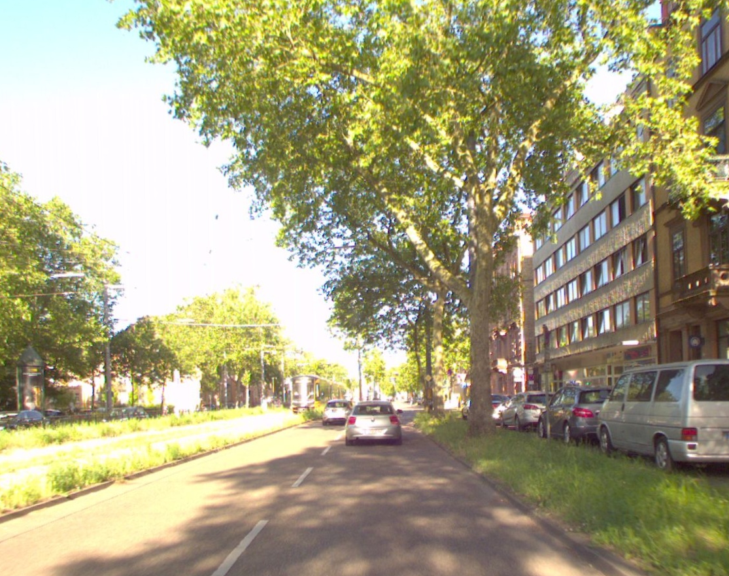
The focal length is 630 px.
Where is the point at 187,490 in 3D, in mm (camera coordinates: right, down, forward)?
(-2996, 3389, 10329)

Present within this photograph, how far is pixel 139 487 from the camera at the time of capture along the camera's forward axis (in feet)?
35.7

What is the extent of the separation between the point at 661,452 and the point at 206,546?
7613mm

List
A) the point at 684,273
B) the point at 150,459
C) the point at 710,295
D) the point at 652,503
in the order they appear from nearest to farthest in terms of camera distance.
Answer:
1. the point at 652,503
2. the point at 150,459
3. the point at 710,295
4. the point at 684,273

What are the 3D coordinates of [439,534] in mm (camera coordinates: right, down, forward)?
(828, 2709, 6739)

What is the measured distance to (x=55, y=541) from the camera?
6.62 meters

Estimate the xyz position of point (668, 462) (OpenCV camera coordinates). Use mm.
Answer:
(4821, 2733, 9741)

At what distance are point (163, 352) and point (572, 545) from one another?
62143 millimetres

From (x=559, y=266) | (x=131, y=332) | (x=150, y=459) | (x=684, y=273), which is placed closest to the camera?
(x=150, y=459)

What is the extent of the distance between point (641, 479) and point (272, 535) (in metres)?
4.80

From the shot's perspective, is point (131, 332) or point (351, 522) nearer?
point (351, 522)

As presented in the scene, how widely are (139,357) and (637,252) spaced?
1631 inches

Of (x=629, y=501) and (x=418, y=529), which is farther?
(x=418, y=529)

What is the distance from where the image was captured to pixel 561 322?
45606 millimetres

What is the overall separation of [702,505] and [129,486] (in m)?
9.13

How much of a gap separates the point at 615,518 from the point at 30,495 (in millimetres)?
7944

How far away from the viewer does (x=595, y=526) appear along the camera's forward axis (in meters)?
6.04

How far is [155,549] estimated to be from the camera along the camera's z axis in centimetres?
616

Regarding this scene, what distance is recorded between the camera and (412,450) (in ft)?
57.7

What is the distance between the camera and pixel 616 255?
35.9 meters

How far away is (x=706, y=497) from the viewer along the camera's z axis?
20.6ft

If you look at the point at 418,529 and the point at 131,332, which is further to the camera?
the point at 131,332

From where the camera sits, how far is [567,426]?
15744 millimetres
